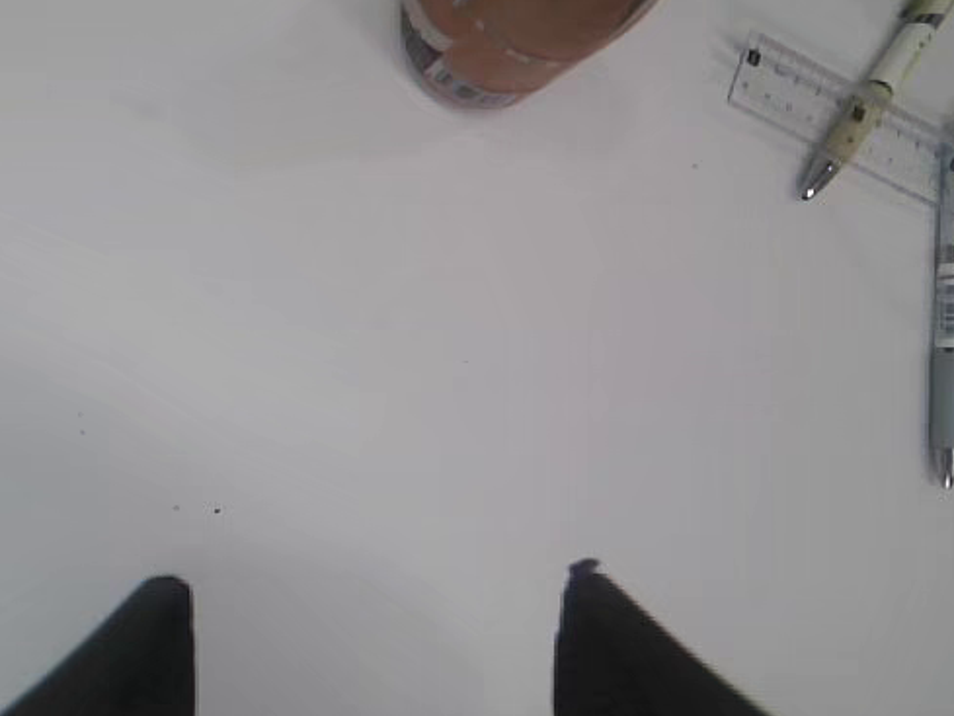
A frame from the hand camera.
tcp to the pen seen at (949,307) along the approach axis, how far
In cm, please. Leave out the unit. 26
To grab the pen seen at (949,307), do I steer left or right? right
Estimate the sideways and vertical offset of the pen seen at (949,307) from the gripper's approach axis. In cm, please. right by 23, down by 3
